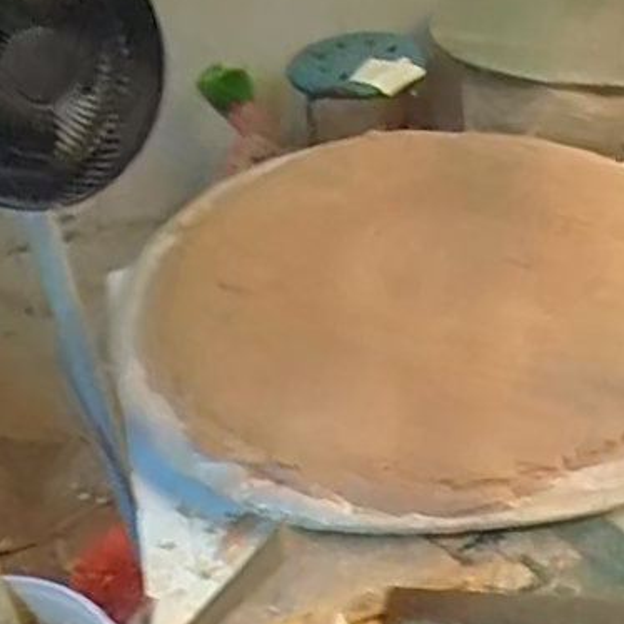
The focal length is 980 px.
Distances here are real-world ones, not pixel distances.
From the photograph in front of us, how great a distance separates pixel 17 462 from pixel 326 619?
1.453 metres

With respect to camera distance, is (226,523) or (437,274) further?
(437,274)

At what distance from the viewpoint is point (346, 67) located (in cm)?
226.3

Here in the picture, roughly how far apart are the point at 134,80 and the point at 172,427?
16.10 inches

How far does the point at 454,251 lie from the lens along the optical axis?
112.7 centimetres

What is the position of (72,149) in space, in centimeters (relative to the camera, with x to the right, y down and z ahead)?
(-26.0, -17.7, 108.1)

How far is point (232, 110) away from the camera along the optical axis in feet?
7.950

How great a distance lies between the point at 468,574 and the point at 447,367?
0.686 feet

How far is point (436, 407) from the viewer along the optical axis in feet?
3.012

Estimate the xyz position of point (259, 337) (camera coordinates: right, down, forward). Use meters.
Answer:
(-0.054, 0.027, 1.008)

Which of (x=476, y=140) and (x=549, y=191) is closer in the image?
(x=549, y=191)

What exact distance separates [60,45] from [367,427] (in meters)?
0.520

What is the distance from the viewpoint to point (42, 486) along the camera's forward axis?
2.082 meters

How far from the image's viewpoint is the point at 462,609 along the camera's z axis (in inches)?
30.98

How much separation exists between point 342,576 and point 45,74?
592 millimetres

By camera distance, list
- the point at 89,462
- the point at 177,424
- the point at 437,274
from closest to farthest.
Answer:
the point at 177,424, the point at 437,274, the point at 89,462

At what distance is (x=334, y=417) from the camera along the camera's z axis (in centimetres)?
92.9

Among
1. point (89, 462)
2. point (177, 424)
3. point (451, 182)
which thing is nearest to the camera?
point (177, 424)

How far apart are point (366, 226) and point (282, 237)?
10.2cm

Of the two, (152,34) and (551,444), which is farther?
(152,34)

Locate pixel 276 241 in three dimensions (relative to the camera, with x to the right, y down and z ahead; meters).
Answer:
(-0.042, -0.083, 1.158)

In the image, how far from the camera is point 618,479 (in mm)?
853

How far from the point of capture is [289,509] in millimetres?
874
